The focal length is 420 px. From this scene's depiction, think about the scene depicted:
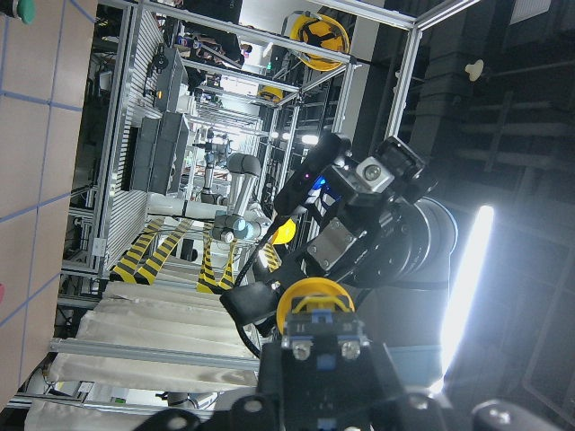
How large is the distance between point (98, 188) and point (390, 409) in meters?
1.870

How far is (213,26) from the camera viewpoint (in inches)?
70.63

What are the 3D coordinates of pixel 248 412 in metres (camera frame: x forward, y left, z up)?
(0.109, 0.011, -0.051)

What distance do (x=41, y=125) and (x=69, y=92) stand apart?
0.175m

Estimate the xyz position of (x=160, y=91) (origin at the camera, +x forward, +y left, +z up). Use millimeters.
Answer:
(2291, 712, 694)

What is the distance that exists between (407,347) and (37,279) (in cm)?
100.5

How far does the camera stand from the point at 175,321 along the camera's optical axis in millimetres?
3117

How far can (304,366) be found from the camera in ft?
0.442

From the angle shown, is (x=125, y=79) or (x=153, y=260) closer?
(x=125, y=79)

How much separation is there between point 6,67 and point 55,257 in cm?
60.8

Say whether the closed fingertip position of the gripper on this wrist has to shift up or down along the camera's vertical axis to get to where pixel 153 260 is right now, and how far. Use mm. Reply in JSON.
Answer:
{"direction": "down", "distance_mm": 172}

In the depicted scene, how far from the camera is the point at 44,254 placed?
1082mm

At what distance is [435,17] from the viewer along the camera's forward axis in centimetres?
115.7

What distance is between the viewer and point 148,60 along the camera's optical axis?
6.689 ft

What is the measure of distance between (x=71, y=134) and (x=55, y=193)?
17.0 cm

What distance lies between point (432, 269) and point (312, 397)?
0.305m

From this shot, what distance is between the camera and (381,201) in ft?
0.795

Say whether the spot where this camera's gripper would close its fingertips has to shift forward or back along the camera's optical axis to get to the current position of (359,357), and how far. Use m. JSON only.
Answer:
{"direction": "back", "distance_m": 0.021}

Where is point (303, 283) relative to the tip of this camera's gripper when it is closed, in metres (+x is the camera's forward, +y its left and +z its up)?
(0.033, 0.006, 0.027)

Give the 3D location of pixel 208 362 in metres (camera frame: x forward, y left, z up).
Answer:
(1.473, 0.287, -0.514)

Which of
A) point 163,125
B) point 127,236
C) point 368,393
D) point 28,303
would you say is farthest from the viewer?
point 127,236

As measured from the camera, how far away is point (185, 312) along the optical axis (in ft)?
10.466

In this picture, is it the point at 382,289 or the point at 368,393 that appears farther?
the point at 382,289

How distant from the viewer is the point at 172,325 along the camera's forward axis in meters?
3.018

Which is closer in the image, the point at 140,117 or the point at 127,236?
the point at 140,117

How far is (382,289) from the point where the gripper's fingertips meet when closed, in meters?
0.272

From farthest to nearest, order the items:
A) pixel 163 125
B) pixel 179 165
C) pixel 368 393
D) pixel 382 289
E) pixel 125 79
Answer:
pixel 179 165, pixel 163 125, pixel 125 79, pixel 382 289, pixel 368 393
